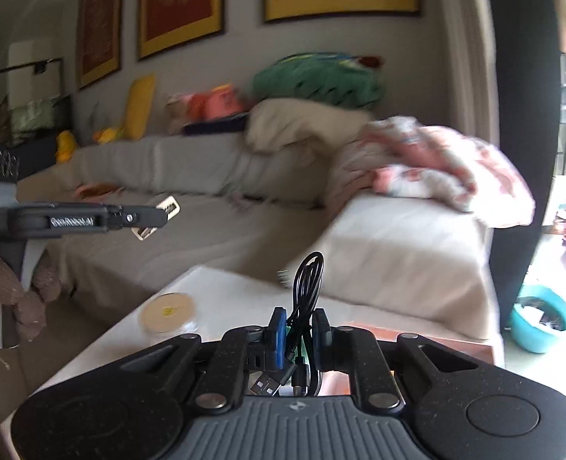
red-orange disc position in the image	no red-orange disc visible
the point at (66, 142) depth estimate	69 inches
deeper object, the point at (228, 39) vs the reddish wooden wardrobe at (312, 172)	not found
camera range to the point at (305, 173)	41 inches
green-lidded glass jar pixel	no green-lidded glass jar in this image
cream cushion pixel	(304, 126)
white low table visible	yes
camera-to-grey L-shaped sofa at (156, 165) distance	55 inches
